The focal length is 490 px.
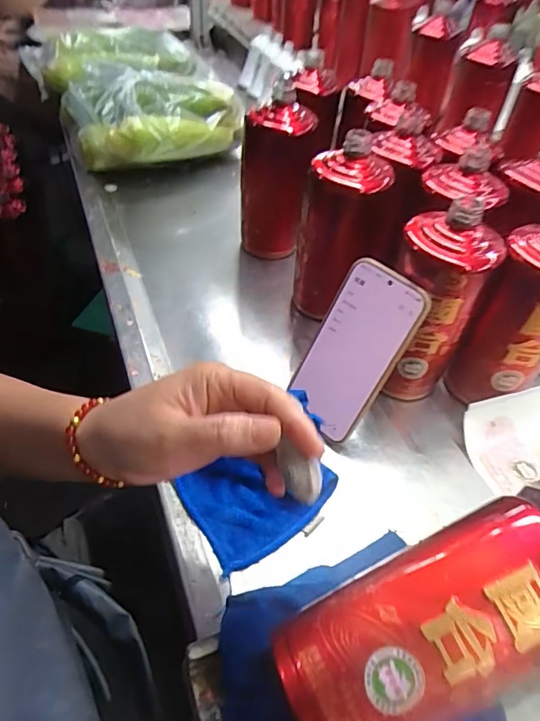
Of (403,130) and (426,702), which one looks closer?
(426,702)

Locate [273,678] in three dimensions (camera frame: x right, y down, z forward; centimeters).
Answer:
(0.2, 18.8, 29.1)

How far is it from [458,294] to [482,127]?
0.834 feet

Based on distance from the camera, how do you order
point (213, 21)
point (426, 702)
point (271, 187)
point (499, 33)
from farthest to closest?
point (213, 21)
point (499, 33)
point (271, 187)
point (426, 702)

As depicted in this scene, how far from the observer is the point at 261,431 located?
10.06 inches

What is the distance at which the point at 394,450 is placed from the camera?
18.16 inches

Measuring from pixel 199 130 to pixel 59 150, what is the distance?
45.15 inches

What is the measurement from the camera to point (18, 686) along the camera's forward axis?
9.20 inches

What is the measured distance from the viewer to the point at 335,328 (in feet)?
1.45

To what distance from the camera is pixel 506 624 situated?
23.9 centimetres

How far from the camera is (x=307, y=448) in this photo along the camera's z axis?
10.38 inches

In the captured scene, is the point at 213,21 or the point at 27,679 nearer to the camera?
the point at 27,679

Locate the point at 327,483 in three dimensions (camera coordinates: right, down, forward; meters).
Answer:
(0.049, 0.105, 0.419)

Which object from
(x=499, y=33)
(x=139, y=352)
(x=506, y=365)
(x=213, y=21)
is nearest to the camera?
(x=506, y=365)

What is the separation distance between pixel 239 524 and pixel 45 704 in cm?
18.0

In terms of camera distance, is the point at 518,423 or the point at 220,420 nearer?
the point at 220,420

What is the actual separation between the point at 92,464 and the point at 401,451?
0.28 meters

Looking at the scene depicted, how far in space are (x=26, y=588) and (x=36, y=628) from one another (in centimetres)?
2.1

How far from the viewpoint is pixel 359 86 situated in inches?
25.00

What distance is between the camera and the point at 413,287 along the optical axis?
398mm

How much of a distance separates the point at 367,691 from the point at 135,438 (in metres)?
0.17

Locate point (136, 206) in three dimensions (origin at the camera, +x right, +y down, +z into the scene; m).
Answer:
(-0.202, -0.233, 0.741)

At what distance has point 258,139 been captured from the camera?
0.55 meters
